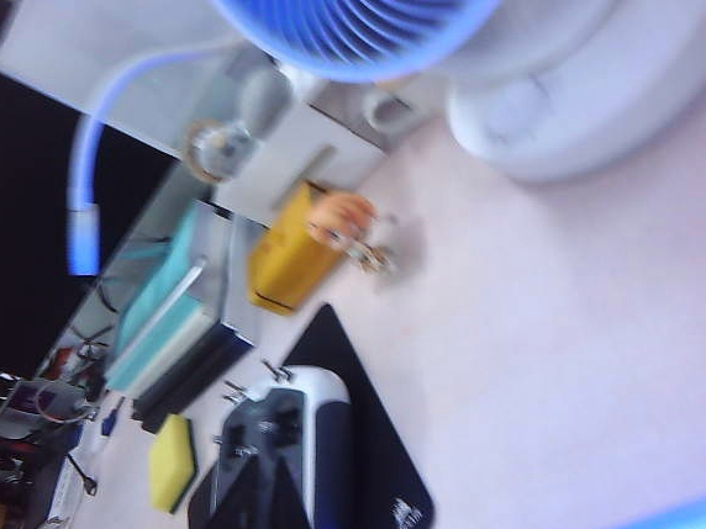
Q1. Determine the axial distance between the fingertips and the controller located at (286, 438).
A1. 24.2 cm

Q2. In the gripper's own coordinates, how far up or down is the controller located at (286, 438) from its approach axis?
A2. down: 28.8 cm

